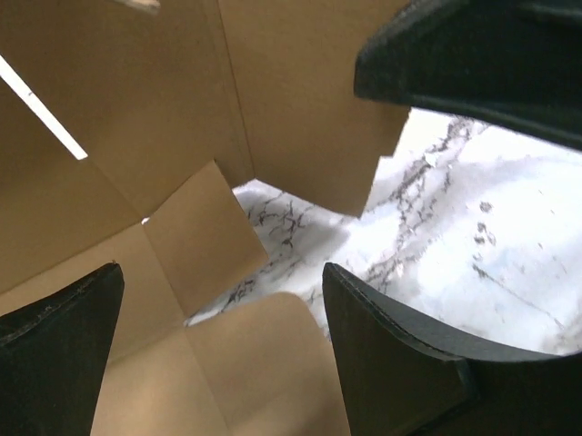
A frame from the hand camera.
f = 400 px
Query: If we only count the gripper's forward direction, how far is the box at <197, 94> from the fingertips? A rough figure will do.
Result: About 57mm
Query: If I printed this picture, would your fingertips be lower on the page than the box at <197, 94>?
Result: Yes
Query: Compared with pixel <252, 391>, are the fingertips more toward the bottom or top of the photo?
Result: Top
